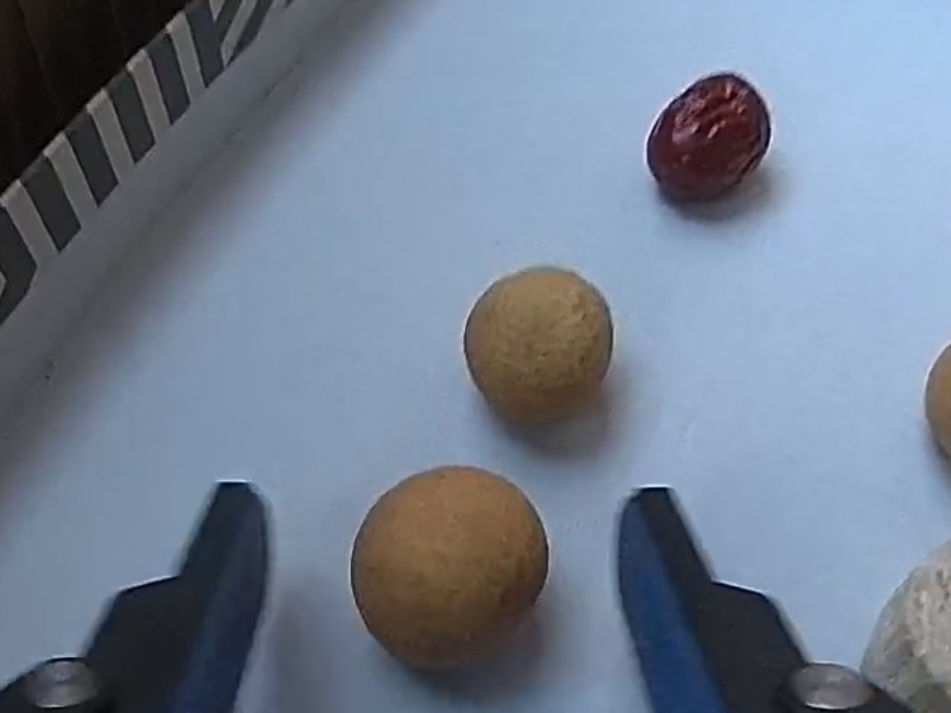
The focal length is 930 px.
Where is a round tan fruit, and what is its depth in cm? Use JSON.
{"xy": [537, 331], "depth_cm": 13.5}
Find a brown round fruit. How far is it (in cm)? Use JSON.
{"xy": [453, 548], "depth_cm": 11.3}
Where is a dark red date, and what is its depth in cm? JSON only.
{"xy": [704, 148], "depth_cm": 16.5}
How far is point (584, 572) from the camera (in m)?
0.14
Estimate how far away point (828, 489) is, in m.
0.14
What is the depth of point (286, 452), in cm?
14.6
